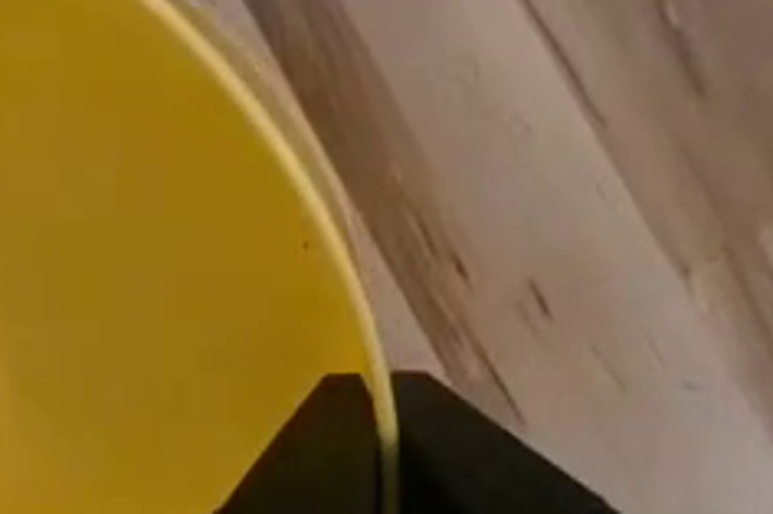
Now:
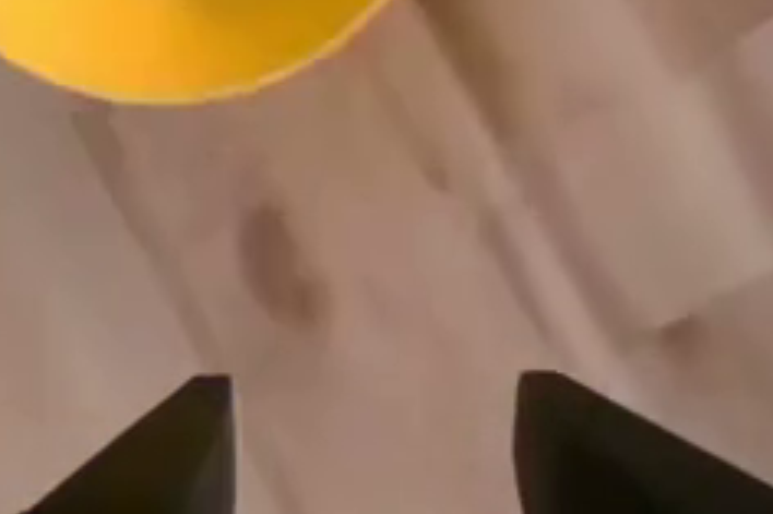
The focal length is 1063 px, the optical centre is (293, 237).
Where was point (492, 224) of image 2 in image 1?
hidden
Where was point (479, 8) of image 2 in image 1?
[415, 169]
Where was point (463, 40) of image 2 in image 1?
[394, 212]
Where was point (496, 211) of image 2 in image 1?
hidden
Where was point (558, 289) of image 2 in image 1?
out of view
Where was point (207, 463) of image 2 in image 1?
on the gripper
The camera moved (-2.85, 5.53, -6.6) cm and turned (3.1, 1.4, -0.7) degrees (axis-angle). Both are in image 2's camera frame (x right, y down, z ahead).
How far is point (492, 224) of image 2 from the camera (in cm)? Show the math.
Match in image 1: hidden, so can't triangulate
Depth ≈ 26.2 cm
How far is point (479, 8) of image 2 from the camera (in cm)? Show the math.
Match in image 1: (415, 169)
Lens distortion: small
Without the rotation = (415, 169) rotated by (-3.1, -1.4, 0.7) degrees = (389, 228)
Disparity in y = 228 - 8 = 220 px
Pixels from centre = 228 - 237 = -9 px
Depth = (focal length × move down - pixels from centre × move ahead) / disparity = (1063 × 5.53 - (-9) × (-6.6)) / 220 = (5878.39 - 59.4) / 220 = 5818.99 / 220 = 26.4 cm
